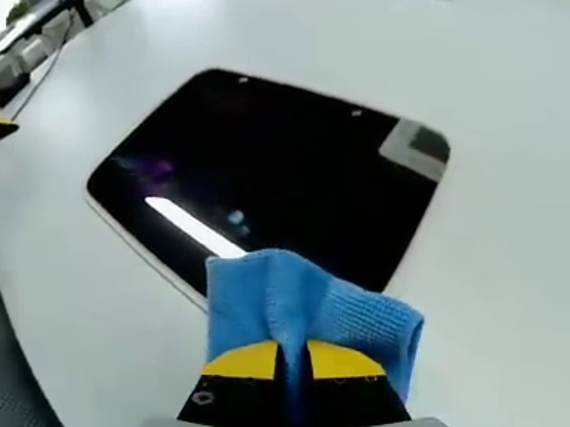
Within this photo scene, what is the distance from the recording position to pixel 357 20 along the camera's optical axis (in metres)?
0.292

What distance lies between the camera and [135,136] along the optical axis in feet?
0.766

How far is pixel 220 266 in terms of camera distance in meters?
0.135

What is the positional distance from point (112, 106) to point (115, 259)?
19.0cm

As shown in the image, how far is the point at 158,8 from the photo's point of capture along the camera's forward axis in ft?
1.556

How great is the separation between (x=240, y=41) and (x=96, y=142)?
0.185 m

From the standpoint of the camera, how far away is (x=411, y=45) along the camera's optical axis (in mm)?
250

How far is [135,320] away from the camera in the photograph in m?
0.153

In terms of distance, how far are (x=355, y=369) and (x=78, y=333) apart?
16.4cm

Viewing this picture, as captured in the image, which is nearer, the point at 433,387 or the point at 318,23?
the point at 433,387

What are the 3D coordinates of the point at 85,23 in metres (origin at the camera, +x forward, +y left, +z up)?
(0.729, 0.647, 0.612)

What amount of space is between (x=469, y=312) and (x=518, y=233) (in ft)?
0.187

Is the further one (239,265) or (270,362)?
(239,265)

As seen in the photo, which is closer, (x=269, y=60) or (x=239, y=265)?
(x=239, y=265)

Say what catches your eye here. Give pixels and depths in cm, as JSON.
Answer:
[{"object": "cloth", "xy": [308, 308], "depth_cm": 11.7}]

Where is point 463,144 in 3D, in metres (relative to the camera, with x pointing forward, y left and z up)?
(0.179, -0.117, 0.044)

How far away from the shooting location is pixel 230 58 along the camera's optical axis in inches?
11.16

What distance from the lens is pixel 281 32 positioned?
300mm
